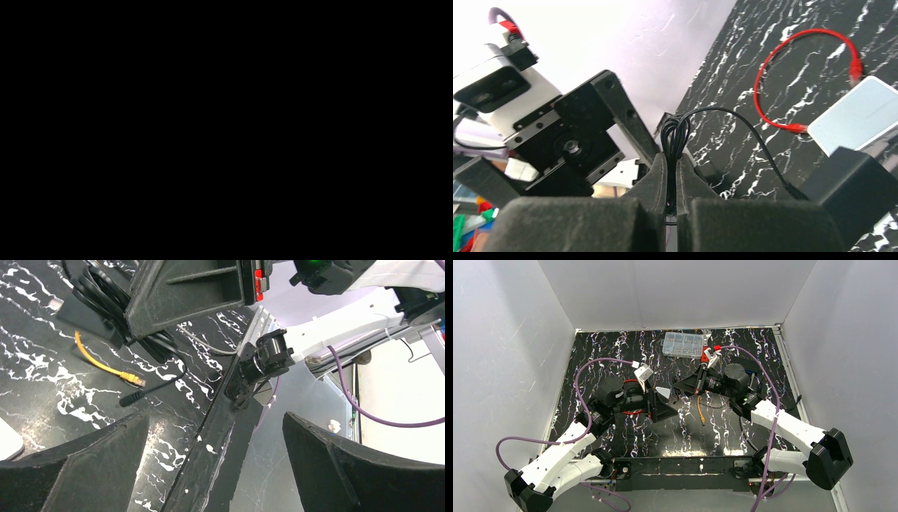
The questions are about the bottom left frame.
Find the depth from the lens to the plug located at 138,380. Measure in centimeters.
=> 39.5 centimeters
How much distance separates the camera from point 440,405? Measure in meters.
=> 2.118 meters
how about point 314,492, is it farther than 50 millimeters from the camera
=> Yes
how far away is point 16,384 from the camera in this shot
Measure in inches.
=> 12.0 inches
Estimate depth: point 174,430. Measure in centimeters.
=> 41.6 centimeters
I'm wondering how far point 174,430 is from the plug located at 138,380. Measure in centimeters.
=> 11.1 centimeters
